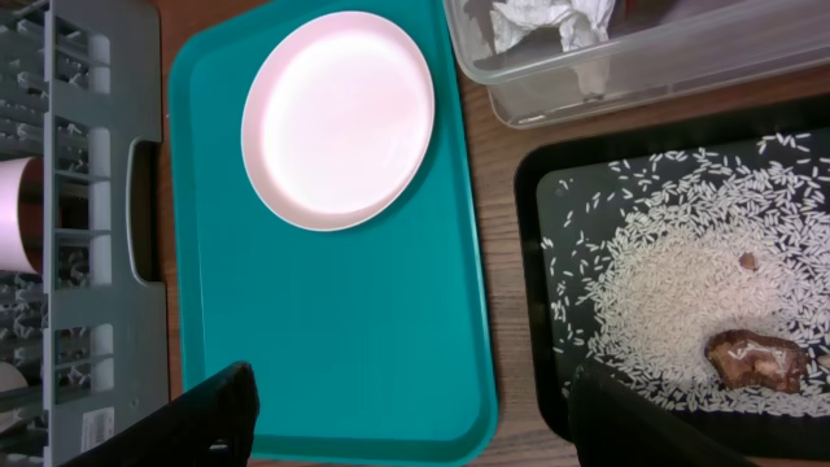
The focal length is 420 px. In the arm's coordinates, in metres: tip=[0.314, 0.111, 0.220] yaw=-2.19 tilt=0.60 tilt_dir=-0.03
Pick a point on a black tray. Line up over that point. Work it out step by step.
Black tray: at (761, 435)
Spot straight below the gripper: (521, 298)
Error right in the picture ~ 0.139 m
Error up in the picture ~ -0.075 m
Picture right, in the arm's axes = (cos(yaw), sin(yaw)) = (cos(-2.19), sin(-2.19)) = (-0.580, -0.814)
Picture up, in the arm's axes = (-sin(yaw), cos(yaw)) = (0.814, -0.580)
Move = error right * picture right + error up * picture up = 0.139 * (-0.580, -0.814) + (-0.075) * (0.814, -0.580) = (-0.142, -0.070) m
New position = tip + move = (0.314, 0.111) + (-0.142, -0.070) = (0.172, 0.041) m
Distance to move = sqrt((-0.142)**2 + (-0.070)**2) = 0.158 m
Lined up before the move (within 0.02 m)? 0.158 >= 0.02, so no
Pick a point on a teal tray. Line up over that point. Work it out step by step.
Teal tray: at (346, 309)
Spot straight below the gripper: (521, 298)
Error right in the picture ~ -0.145 m
Error up in the picture ~ -0.016 m
Picture right, in the arm's axes = (cos(yaw), sin(yaw)) = (cos(-2.19), sin(-2.19)) = (-0.580, -0.814)
Picture up, in the arm's axes = (-sin(yaw), cos(yaw)) = (0.814, -0.580)
Move = error right * picture right + error up * picture up = -0.145 * (-0.580, -0.814) + (-0.016) * (0.814, -0.580) = (0.071, 0.127) m
New position = tip + move = (0.314, 0.111) + (0.071, 0.127) = (0.385, 0.238) m
Distance to move = sqrt(0.071**2 + 0.127**2) = 0.145 m
Lined up before the move (within 0.02 m)? 0.145 >= 0.02, so no
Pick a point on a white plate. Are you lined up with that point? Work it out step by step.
White plate: at (339, 117)
Spot straight below the gripper: (521, 298)
Error right in the picture ~ -0.155 m
Error up in the picture ~ 0.150 m
Picture right, in the arm's axes = (cos(yaw), sin(yaw)) = (cos(-2.19), sin(-2.19)) = (-0.580, -0.814)
Picture up, in the arm's axes = (-sin(yaw), cos(yaw)) = (0.814, -0.580)
Move = error right * picture right + error up * picture up = -0.155 * (-0.580, -0.814) + 0.150 * (0.814, -0.580) = (0.212, 0.039) m
New position = tip + move = (0.314, 0.111) + (0.212, 0.039) = (0.526, 0.150) m
Distance to move = sqrt(0.212**2 + 0.039**2) = 0.216 m
Lined up (within 0.02 m)? 0.216 >= 0.02, so no
